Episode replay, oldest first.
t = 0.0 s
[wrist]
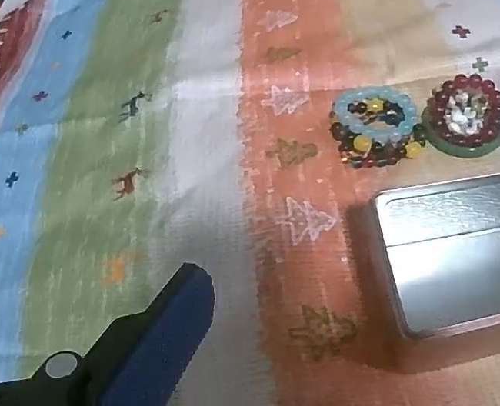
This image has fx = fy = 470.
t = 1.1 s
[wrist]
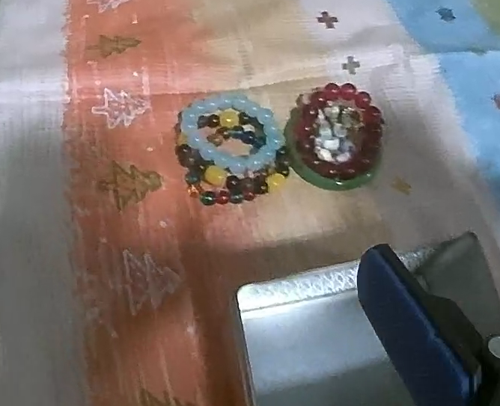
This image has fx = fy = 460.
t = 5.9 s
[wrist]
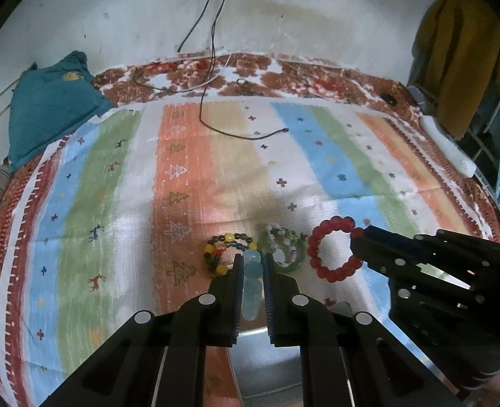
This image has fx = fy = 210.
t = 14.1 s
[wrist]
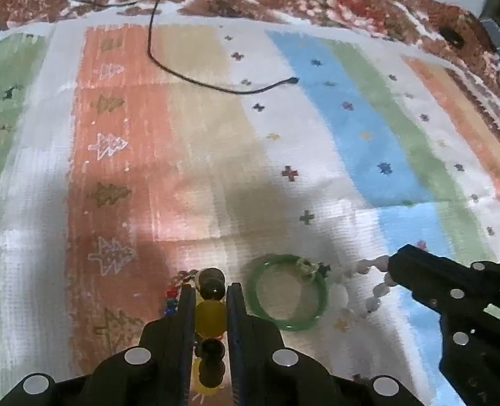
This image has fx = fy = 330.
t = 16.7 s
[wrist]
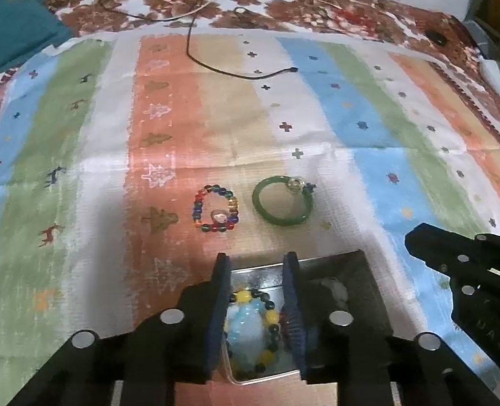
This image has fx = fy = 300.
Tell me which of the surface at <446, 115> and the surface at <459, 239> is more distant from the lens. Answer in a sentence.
Measured from the camera, the farther of the surface at <446, 115> and the surface at <459, 239> is the surface at <446, 115>.
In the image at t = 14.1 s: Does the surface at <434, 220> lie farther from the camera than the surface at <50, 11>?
no
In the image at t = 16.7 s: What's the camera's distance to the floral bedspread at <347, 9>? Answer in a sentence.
The depth of the floral bedspread at <347, 9> is 30.2 inches.
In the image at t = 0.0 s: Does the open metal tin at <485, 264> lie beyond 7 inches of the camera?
yes
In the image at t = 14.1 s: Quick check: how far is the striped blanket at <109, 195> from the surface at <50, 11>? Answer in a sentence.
Between the striped blanket at <109, 195> and the surface at <50, 11>, the distance is 18.6 inches.
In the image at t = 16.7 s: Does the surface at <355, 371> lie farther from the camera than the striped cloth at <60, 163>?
no
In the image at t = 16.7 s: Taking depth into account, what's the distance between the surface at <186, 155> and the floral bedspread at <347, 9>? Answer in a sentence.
distance from the surface at <186, 155> to the floral bedspread at <347, 9> is roughly 31.2 inches
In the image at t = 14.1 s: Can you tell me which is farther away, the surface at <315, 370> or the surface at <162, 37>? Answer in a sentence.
In terms of distance to the camera, between the surface at <315, 370> and the surface at <162, 37> the larger belongs to the surface at <162, 37>.
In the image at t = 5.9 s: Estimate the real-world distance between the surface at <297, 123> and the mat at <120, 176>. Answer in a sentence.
The real-world distance between the surface at <297, 123> and the mat at <120, 176> is approximately 17.9 inches.
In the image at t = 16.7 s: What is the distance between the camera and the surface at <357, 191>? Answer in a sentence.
Along the camera's viewing axis, the surface at <357, 191> is 14.9 inches out.
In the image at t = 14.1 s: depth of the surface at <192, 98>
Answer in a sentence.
The estimated depth of the surface at <192, 98> from the camera is 15.5 inches.
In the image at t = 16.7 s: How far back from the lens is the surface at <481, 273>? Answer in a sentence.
Measured from the camera, the surface at <481, 273> is 4.5 inches away.
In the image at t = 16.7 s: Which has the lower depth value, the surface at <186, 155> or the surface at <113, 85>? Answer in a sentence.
In the depth comparison of the surface at <186, 155> and the surface at <113, 85>, the closer one is the surface at <186, 155>.
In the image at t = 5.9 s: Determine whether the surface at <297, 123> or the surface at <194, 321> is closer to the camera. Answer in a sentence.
Between the surface at <194, 321> and the surface at <297, 123>, the nearer to the camera turns out to be the surface at <194, 321>.
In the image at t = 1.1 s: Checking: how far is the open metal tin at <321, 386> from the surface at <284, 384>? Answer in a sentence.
Taking depth into account, the open metal tin at <321, 386> and the surface at <284, 384> are 0.9 inches apart.
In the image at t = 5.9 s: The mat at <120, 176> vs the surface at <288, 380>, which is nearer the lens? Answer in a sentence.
In the depth comparison of the mat at <120, 176> and the surface at <288, 380>, the closer one is the surface at <288, 380>.
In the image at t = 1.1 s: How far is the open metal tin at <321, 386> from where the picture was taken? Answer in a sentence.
In camera coordinates, the open metal tin at <321, 386> has a depth of 9.9 inches.
